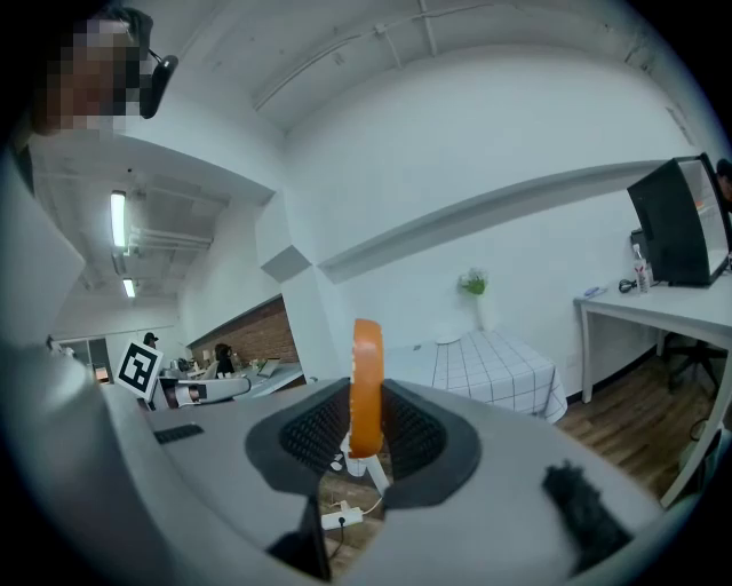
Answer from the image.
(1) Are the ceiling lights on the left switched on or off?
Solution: Switched on
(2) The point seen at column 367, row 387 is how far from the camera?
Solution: Roughly 10.1 cm
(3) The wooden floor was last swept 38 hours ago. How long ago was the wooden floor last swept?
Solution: The wooden floor was last swept 38 hours ago.
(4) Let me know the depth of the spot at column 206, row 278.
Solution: Roughly 232.0 cm
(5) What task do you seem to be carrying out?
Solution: You seem to be gripping an orange object between your jaws, perhaps to move it somewhere.
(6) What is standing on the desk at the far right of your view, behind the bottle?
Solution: It is a large black monitor or screen.
